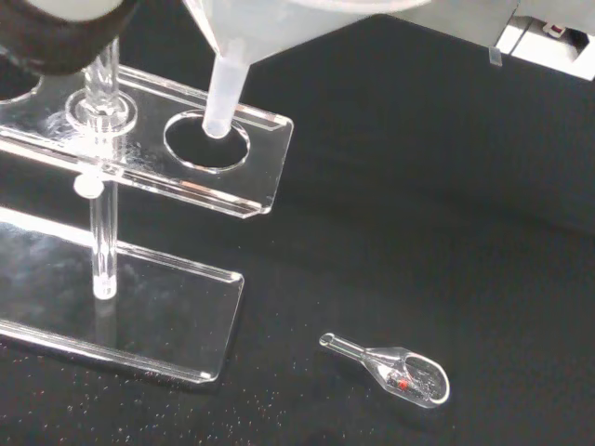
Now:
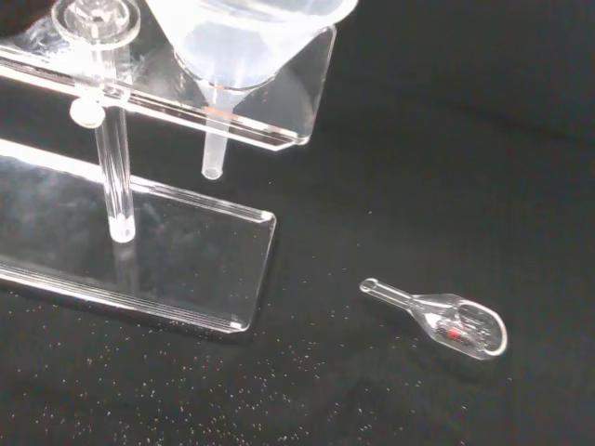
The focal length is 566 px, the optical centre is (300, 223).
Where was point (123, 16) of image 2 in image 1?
[123, 111]
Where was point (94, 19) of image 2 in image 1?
[99, 113]
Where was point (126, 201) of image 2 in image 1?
[111, 262]
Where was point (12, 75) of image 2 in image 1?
[30, 155]
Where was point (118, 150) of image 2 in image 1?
[108, 216]
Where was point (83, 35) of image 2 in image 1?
[89, 125]
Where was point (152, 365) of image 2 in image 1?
[127, 412]
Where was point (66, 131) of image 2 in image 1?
[57, 197]
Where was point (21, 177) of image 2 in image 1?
[14, 240]
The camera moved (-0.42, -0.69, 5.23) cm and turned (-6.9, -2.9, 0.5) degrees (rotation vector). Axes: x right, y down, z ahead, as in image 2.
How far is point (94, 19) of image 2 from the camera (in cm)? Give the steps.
In image 1: (99, 113)
Lens distortion: small
Without the rotation = (99, 113) rotated by (6.9, 2.9, -0.5) degrees = (124, 44)
Parallax in x = 124 - 94 = 30 px
Pixels from centre = 124 - 300 = -176 px
Depth = (focal length * move right - pixels from centre * move ahead) / parallax = (566 * (-0.42) - (-176) * 5.23) / 30 = (-237.72 - (-920.48)) / 30 = 682.76 / 30 = 22.8 cm
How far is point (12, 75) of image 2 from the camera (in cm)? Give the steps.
In image 1: (30, 155)
Lens distortion: small
Without the rotation = (30, 155) rotated by (6.9, 2.9, -0.5) degrees = (58, 89)
Parallax in x = 58 - 12 = 46 px
Pixels from centre = 58 - 300 = -242 px
Depth = (focal length * move right - pixels from centre * move ahead) / parallax = (566 * (-0.42) - (-242) * 5.23) / 46 = (-237.72 - (-1265.66)) / 46 = 1027.94 / 46 = 22.3 cm
